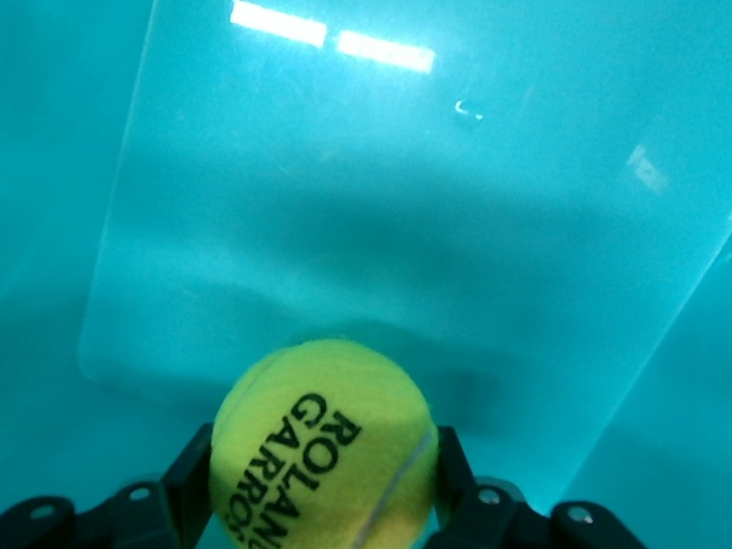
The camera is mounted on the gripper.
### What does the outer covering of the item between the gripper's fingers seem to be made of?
It seems to be made of fuzzy felt.

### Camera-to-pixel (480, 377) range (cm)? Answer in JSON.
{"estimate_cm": 19.1}

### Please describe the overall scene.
A yellow-green tennis ball with black lettering sits between two black gripper fingers at the bottom of the view. Behind it is a smooth, glossy blue surface that looks like the inside of a plastic container. Bright reflections of light are visible on that surface.

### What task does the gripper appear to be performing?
The gripper appears to be picking up or placing a tennis ball in a blue container.

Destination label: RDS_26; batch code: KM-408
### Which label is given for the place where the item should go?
RDS_26

